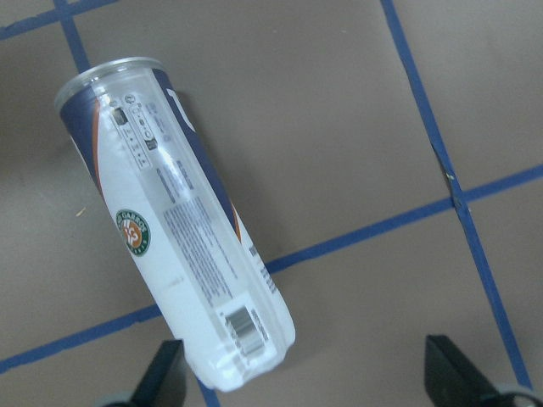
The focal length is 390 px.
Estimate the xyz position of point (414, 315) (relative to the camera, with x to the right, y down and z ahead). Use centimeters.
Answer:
(11.2, 8.8, 31.1)

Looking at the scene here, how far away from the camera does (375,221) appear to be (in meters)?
0.309

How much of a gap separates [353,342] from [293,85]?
20.6cm

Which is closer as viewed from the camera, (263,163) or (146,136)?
(146,136)

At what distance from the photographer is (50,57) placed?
0.976 feet

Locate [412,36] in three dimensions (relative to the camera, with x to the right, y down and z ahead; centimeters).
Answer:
(11.1, -13.4, 31.0)

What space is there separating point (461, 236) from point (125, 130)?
25.9cm

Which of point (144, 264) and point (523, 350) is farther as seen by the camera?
point (523, 350)

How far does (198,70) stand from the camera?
0.303 meters

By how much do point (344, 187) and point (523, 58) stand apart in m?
0.178

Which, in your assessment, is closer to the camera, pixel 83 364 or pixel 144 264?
pixel 144 264

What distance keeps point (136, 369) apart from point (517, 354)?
0.301 metres

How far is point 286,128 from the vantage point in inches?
12.05

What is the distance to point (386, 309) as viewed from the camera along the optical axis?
31.0cm

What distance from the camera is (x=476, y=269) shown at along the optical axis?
31.3 cm

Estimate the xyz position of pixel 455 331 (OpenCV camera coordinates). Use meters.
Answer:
(0.145, 0.100, 0.312)

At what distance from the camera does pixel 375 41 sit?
0.309 m

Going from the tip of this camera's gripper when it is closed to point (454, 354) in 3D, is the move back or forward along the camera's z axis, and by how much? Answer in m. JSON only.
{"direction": "back", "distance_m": 0.033}

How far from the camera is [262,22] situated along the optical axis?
30.5 cm

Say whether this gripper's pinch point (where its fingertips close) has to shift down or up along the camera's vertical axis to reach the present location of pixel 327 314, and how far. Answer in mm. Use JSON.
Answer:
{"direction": "down", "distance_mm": 28}

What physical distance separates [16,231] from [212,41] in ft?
0.681

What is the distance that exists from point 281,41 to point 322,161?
0.099m

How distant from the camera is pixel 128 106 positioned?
0.754 feet

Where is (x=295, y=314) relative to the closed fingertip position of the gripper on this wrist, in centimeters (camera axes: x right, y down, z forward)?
(0.6, 2.7, 14.7)

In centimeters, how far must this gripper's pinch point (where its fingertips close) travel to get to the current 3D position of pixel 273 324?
8.5
